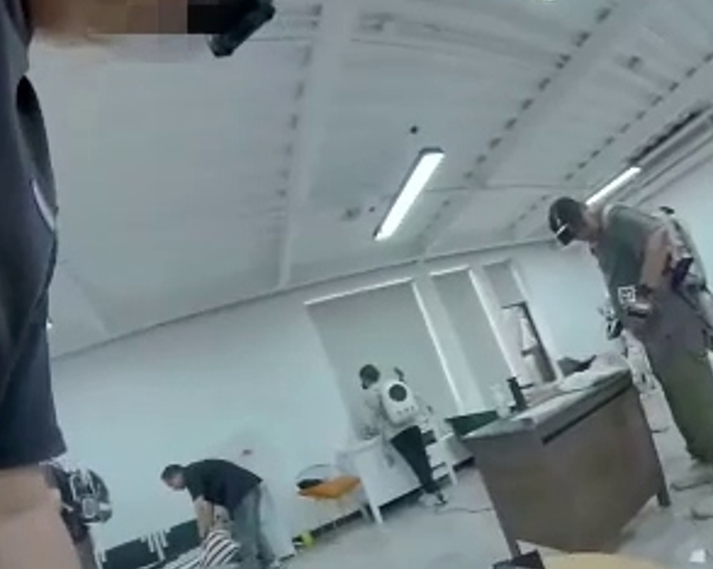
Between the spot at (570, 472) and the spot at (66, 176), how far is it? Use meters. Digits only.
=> 2.95
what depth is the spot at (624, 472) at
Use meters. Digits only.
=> 1.24
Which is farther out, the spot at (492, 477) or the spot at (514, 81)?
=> spot at (514, 81)
